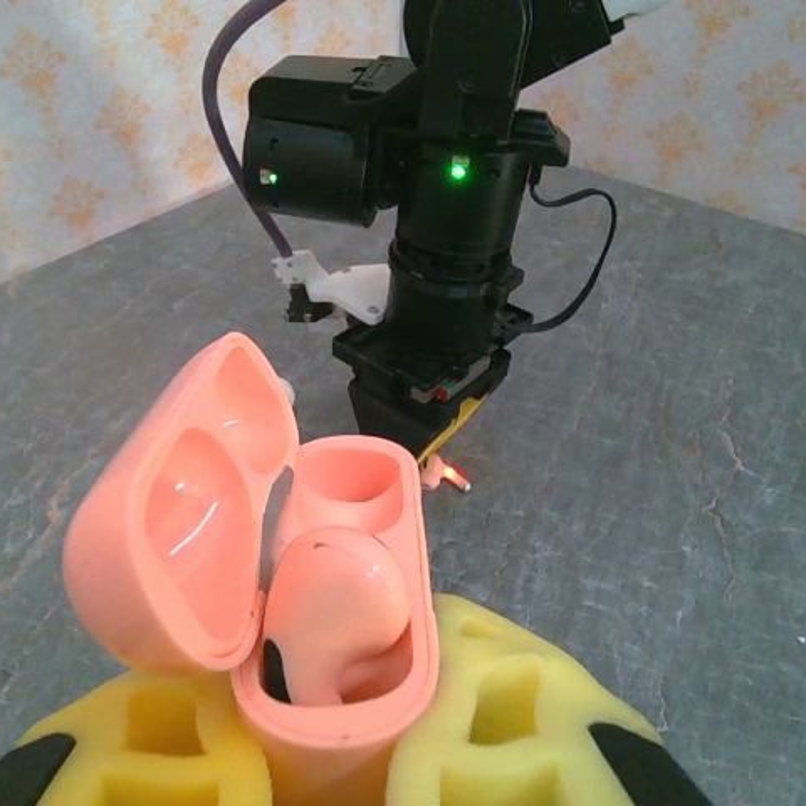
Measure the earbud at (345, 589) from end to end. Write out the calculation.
Actual span ≈ 1.5 cm
Edges: (282, 660), (385, 546)
Apparent span = √((385 − 282)² + (660 − 546)²) = 154 px
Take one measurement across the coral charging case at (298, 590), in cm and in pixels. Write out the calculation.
Actual span ≈ 3.9 cm
Edges: (117, 452), (431, 691)
Apparent span = √((431 − 117)² + (691 − 452)²) = 395 px
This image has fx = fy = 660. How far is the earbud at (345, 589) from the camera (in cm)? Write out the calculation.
Depth = focal length × actual span / apparent span = 660 × 1.5 / 154 = 6.4 cm
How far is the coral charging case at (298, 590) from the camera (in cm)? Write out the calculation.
Depth = focal length × actual span / apparent span = 660 × 3.9 / 395 = 6.5 cm
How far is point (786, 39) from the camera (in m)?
0.59
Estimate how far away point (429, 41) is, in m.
0.23
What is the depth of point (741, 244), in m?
0.60
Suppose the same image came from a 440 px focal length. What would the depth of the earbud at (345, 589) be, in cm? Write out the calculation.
Depth = focal length × actual span / apparent span = 440 × 1.5 / 154 = 4.3 cm
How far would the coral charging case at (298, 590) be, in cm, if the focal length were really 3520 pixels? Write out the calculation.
Depth = focal length × actual span / apparent span = 3520 × 3.9 / 395 = 34.8 cm
